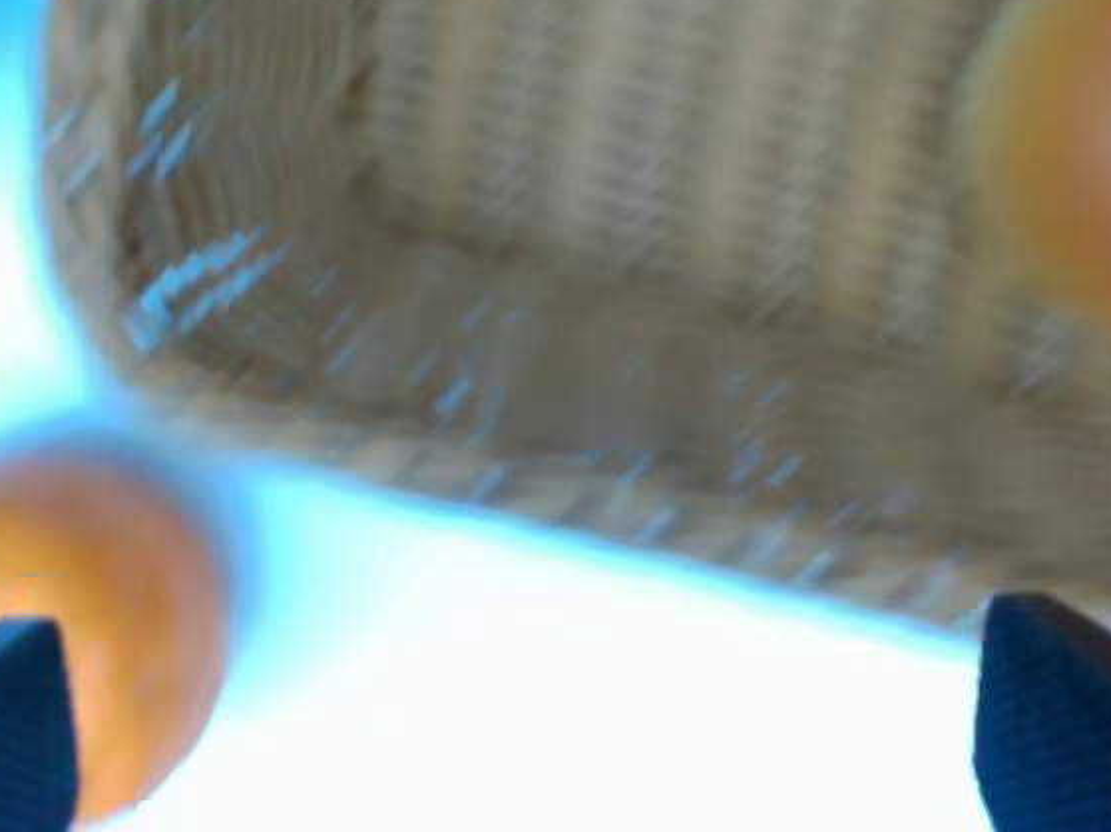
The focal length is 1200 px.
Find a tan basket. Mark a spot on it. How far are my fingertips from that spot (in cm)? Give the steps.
Where the fingertips would meet: pixel (526, 671), depth ≈ 12.0 cm
Tan basket: pixel (644, 235), depth ≈ 22.5 cm
Ahead = object depth - fingertip depth = 22.5 - 12.0 = 10.5 cm
Right of the fingertips ≈ 2.6 cm
Down from the fingertips ≈ -5.5 cm
Total distance = √(ahead² + right² + down²) = √(10.5² + 2.6² + (-5.5)²) = 12.1 cm
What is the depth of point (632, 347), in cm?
21.2
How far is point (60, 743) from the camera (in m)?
0.117
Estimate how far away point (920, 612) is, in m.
0.177
